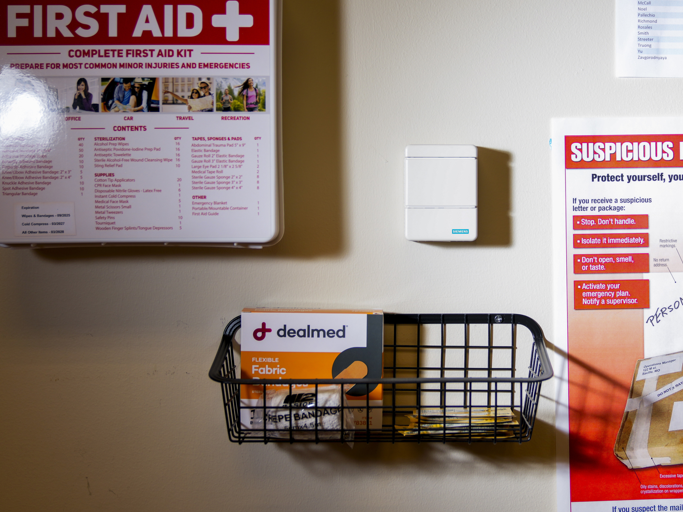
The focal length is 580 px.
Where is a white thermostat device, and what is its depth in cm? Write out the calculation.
Location: (441, 192)
Edges: (441, 145), (442, 240)
Size in pixels = √((442 - 441)² + (240 - 145)²) = 95 px
Real size ≈ 8.4 cm
Depth = focal length · real size / size in pixels = 580 · 8.4 / 95 = 51.3 cm
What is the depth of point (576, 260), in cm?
53.3
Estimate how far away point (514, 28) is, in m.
0.529
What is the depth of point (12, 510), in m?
0.535
